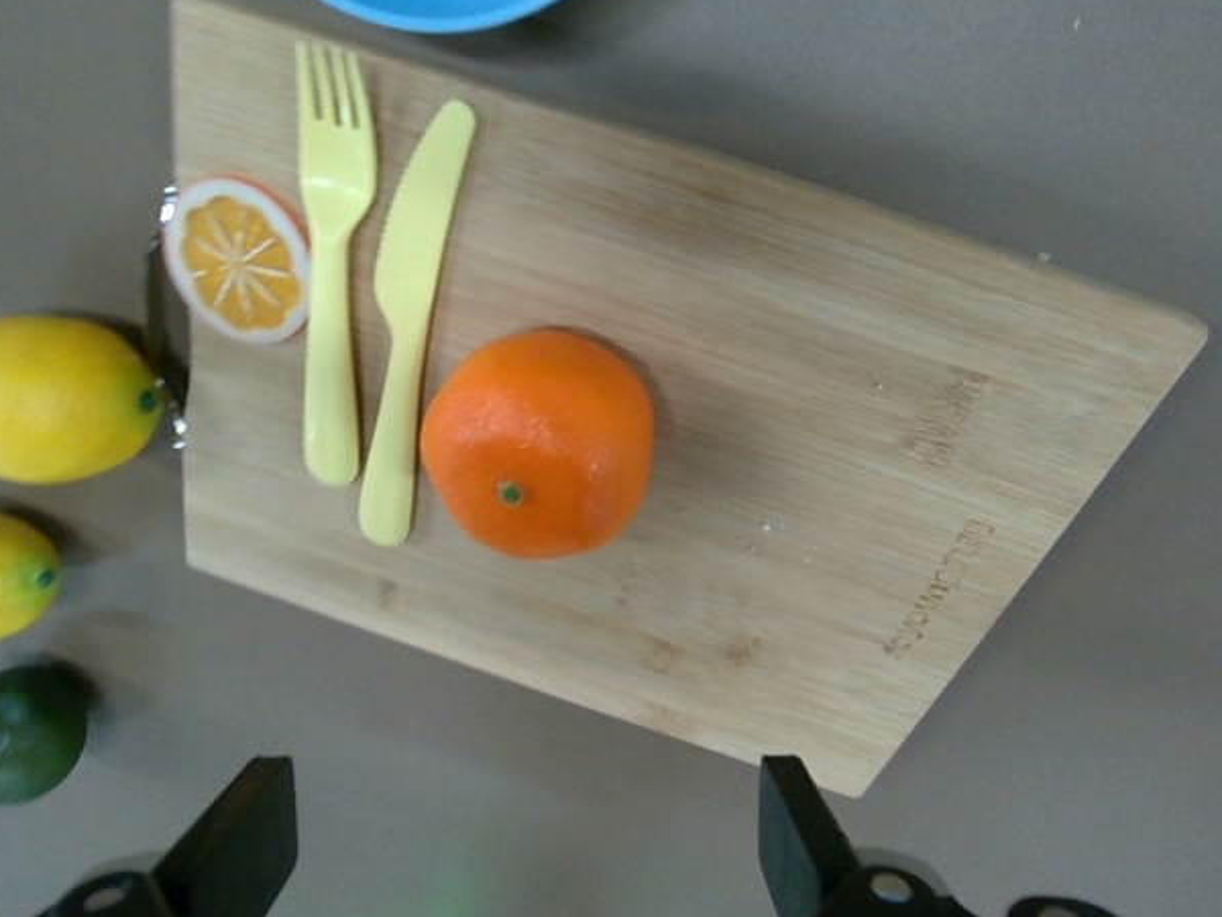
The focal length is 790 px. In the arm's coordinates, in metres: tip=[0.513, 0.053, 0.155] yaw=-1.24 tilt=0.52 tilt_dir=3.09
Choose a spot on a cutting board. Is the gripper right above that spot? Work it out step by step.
Cutting board: at (895, 402)
Where the gripper would land: (612, 501)
Gap right in the picture ~ 0.086 m
Gap up in the picture ~ 0.018 m
Picture right, in the arm's axes = (cos(yaw), sin(yaw)) = (cos(-1.24), sin(-1.24)) = (0.325, -0.946)
Picture up, in the arm's axes = (-sin(yaw), cos(yaw)) = (0.946, 0.325)
Move = gap right * picture right + gap up * picture up = 0.086 * (0.325, -0.946) + 0.018 * (0.946, 0.325) = (0.045, -0.076) m
Goal = tip + move = (0.513, 0.053) + (0.045, -0.076) = (0.558, -0.023) m
Length of the move = sqrt(0.045**2 + (-0.076)**2) = 0.088 m
Lined up (within 0.02 m)? 0.088 >= 0.02, so no
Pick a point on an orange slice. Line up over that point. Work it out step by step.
Orange slice: at (231, 239)
Where the gripper would land: (612, 501)
Gap right in the picture ~ -0.144 m
Gap up in the picture ~ 0.063 m
Picture right, in the arm's axes = (cos(yaw), sin(yaw)) = (cos(-1.24), sin(-1.24)) = (0.325, -0.946)
Picture up, in the arm's axes = (-sin(yaw), cos(yaw)) = (0.946, 0.325)
Move = gap right * picture right + gap up * picture up = -0.144 * (0.325, -0.946) + 0.063 * (0.946, 0.325) = (0.013, 0.157) m
Goal = tip + move = (0.513, 0.053) + (0.013, 0.157) = (0.526, 0.210) m
Length of the move = sqrt(0.013**2 + 0.157**2) = 0.158 m
Lined up to begin with (within 0.02 m)? 0.158 >= 0.02, so no
